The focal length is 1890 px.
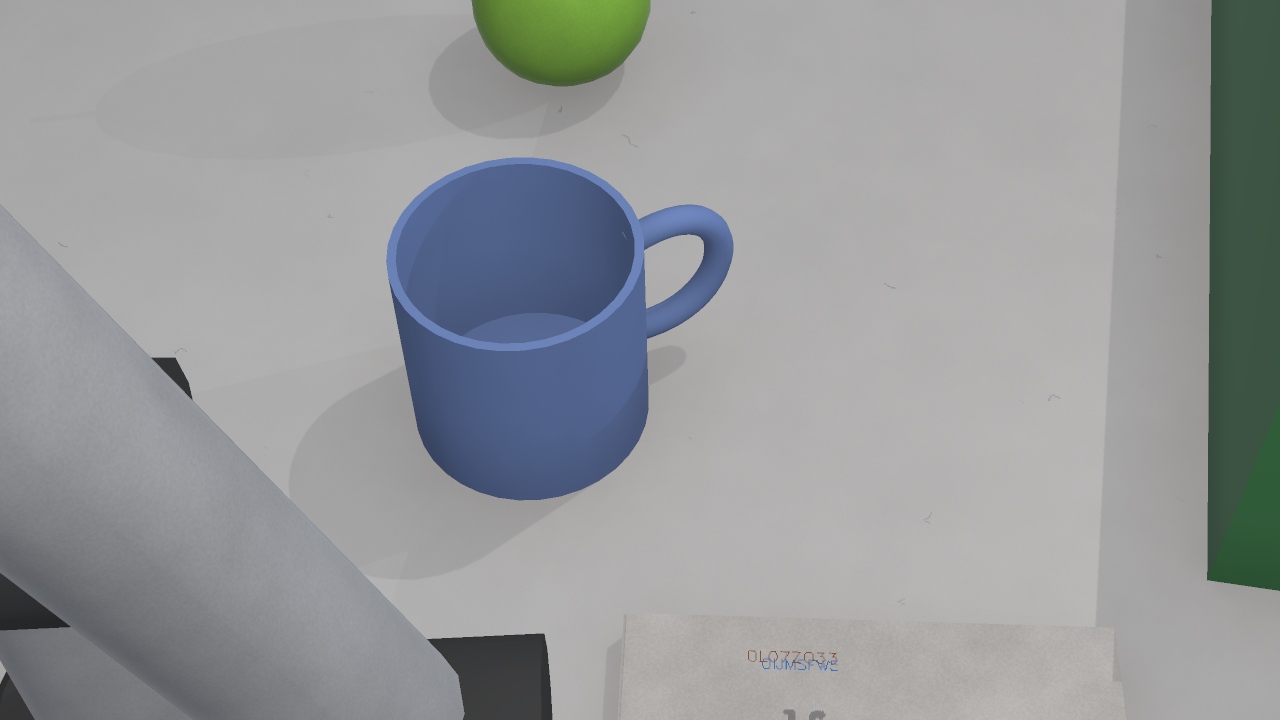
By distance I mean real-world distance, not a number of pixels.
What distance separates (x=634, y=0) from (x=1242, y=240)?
243 millimetres

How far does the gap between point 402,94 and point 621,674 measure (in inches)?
11.16

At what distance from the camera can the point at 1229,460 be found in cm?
59.7

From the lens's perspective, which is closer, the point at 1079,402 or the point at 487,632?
the point at 487,632

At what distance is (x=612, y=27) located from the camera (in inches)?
28.20

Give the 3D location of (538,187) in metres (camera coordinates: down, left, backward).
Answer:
(-0.057, 0.034, -0.626)

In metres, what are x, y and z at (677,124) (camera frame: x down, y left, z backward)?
(-0.092, -0.015, -0.741)

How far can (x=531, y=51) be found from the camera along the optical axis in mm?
717

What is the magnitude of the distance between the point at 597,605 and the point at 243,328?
0.573ft

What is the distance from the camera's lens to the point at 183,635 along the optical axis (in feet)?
1.268

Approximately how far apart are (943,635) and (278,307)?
0.884 feet

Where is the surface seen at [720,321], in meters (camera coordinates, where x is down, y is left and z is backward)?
(-0.014, -0.029, -0.679)

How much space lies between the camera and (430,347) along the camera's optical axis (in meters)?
0.583

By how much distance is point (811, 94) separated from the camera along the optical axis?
0.749 meters

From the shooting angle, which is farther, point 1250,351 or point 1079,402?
point 1079,402

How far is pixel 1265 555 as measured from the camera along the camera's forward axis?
1.940ft

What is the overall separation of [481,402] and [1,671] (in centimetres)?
17.4

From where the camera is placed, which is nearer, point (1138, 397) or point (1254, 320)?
point (1254, 320)

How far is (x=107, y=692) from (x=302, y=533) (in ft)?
0.387

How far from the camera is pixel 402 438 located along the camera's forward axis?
0.650m

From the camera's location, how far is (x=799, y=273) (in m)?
0.692
